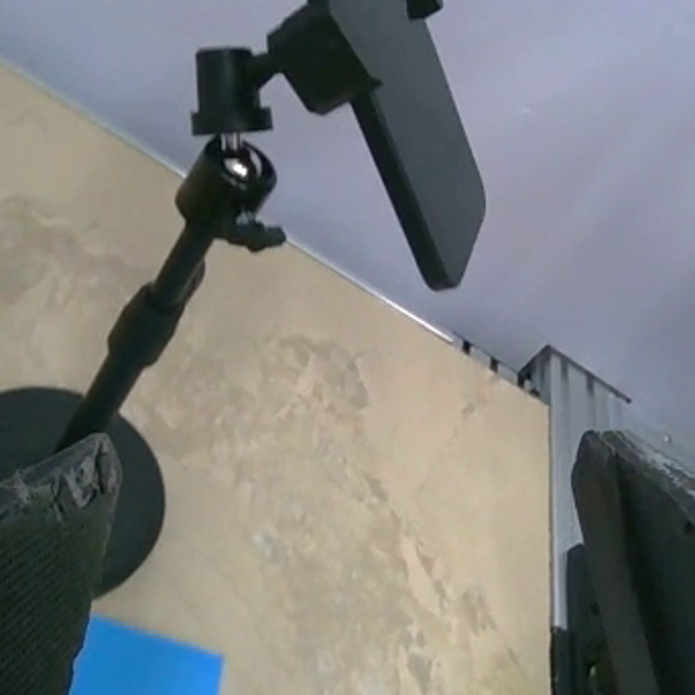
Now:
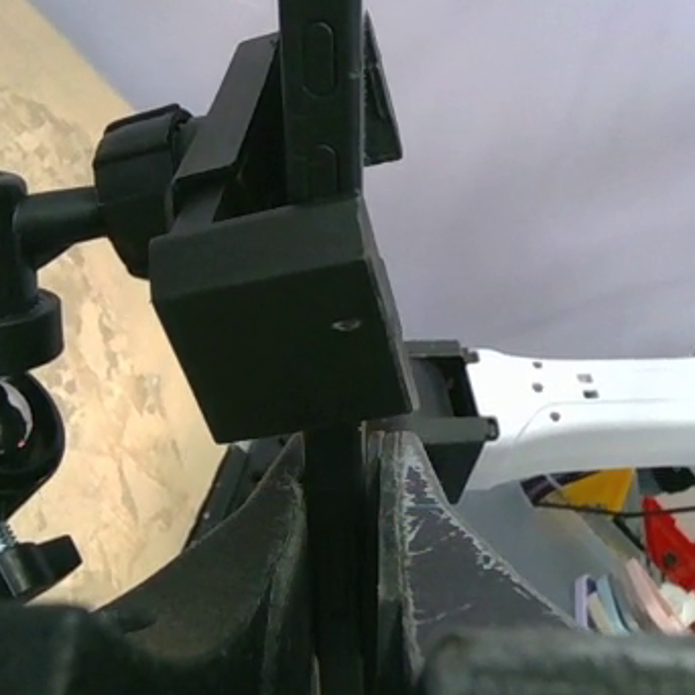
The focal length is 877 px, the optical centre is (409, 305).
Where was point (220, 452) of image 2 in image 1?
[547, 641]
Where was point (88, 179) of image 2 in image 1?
[360, 398]
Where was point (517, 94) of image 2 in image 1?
out of view
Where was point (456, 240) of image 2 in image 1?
[690, 327]
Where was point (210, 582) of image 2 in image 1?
on the gripper
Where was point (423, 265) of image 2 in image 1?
[659, 353]
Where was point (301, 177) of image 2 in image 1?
moved
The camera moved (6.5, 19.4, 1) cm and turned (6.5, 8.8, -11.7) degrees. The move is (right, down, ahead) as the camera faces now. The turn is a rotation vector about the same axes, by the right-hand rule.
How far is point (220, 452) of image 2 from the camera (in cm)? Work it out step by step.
Match in image 1: (547, 641)
Lens distortion: small
Corrected for the turn = (547, 641) rotated by (-6.5, -8.8, 11.7) degrees = (331, 766)
Disparity in y = 766 - 452 = 314 px
Pixels from centre = 766 - 305 = 461 px
Depth = (focal length * move down - pixels from centre * move ahead) / disparity = (877 * 19.4 - 461 * 1) / 314 = (17013.8 - 461) / 314 = 16552.8 / 314 = 52.7 cm
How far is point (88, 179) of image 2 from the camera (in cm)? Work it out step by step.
Match in image 1: (360, 398)
Lens distortion: small
Corrected for the turn = (360, 398) rotated by (-6.5, -8.8, 11.7) degrees = (192, 476)
Disparity in y = 476 - 179 = 297 px
Pixels from centre = 476 - 305 = 171 px
Depth = (focal length * move down - pixels from centre * move ahead) / disparity = (877 * 19.4 - 171 * 1) / 297 = (17013.8 - 171) / 297 = 16842.8 / 297 = 56.7 cm
